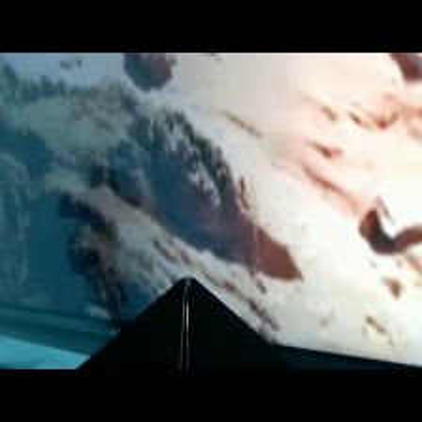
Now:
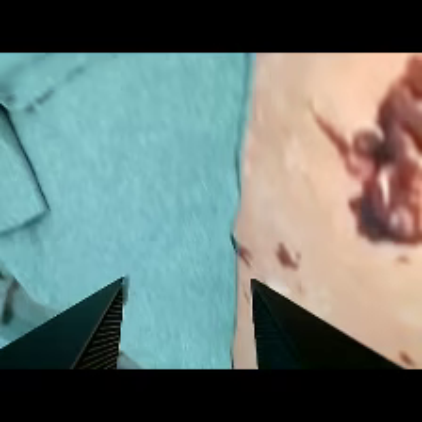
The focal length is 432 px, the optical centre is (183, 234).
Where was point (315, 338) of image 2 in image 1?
on the gripper
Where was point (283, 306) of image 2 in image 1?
on the gripper
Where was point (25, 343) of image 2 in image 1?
on the gripper
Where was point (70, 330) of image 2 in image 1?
on the gripper
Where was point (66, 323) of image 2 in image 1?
on the gripper
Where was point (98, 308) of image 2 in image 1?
on the gripper
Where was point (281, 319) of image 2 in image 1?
on the gripper
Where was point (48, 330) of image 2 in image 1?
on the gripper
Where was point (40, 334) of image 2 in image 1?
on the gripper
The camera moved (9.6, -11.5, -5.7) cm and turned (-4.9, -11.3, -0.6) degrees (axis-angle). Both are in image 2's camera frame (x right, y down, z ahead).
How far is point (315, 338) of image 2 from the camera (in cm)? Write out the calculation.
In image 1: it moves with the camera, so can't triangulate
Estimated depth: about 14.5 cm
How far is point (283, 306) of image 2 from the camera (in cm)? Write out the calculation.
In image 1: it moves with the camera, so can't triangulate
Estimated depth: about 17.4 cm
